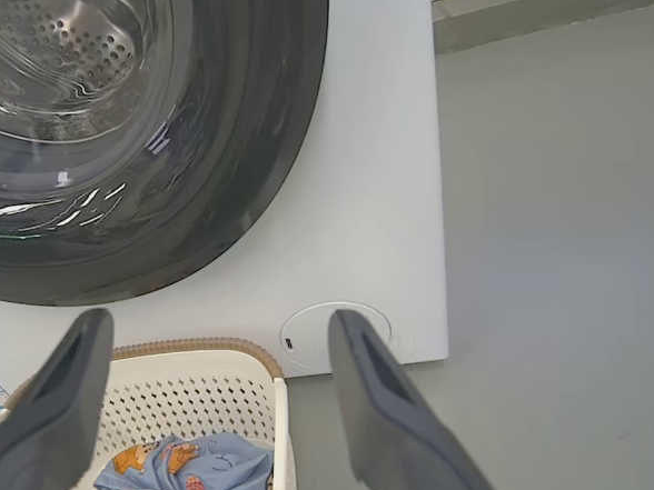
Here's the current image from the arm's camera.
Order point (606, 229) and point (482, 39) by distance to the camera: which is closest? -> point (606, 229)
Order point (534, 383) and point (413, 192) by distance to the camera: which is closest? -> point (413, 192)
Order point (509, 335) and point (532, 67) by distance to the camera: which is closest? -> point (509, 335)
